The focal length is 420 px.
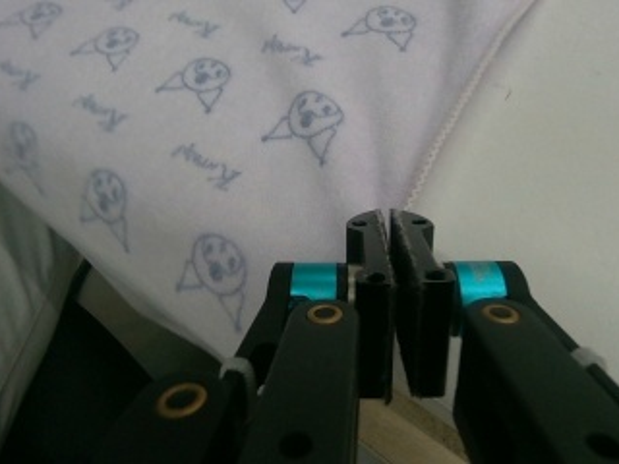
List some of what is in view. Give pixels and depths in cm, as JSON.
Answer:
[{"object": "hem", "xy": [455, 120], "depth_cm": 13.8}]

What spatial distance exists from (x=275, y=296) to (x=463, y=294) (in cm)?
3.5

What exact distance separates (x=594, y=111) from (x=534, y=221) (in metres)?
0.050

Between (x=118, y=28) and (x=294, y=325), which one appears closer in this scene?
(x=294, y=325)

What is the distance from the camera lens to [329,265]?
8.7 cm

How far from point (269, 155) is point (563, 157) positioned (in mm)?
95

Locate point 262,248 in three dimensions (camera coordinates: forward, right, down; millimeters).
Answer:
(128, -14, 5)

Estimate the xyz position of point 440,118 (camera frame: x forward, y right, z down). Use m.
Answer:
(0.140, 0.045, -0.038)

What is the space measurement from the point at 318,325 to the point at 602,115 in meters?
0.124

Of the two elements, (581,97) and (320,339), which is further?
(581,97)

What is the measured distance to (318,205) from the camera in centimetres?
12.7

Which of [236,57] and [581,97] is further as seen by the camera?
[236,57]

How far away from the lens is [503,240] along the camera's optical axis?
0.373 ft

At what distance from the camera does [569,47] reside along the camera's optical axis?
0.480 feet

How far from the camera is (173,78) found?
17.5cm

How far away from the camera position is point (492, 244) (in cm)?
11.4

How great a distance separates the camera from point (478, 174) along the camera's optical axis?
0.413 ft

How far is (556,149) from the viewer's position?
0.411 ft
